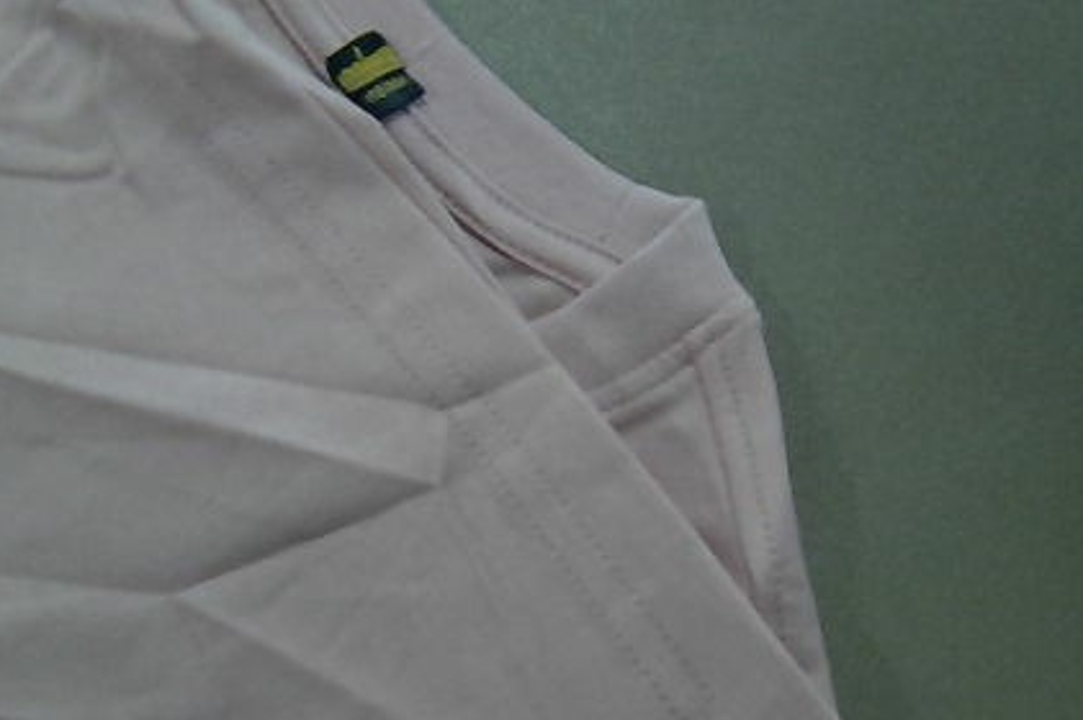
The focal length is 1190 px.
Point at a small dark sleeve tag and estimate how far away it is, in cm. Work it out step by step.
Location: (374, 81)
Endpoints: (352, 99), (397, 53)
Span in pixels = √((397 − 352)² + (99 − 53)²) = 64 px
Physical span ≈ 1.2 cm
Distance = focal length × physical span ÷ span in pixels = 1190 × 1.2 ÷ 64 = 22.3 cm
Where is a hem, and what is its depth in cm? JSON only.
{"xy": [747, 705], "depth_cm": 18.2}
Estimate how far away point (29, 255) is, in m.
0.207
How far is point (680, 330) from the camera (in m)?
0.201
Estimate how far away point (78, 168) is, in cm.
21.2
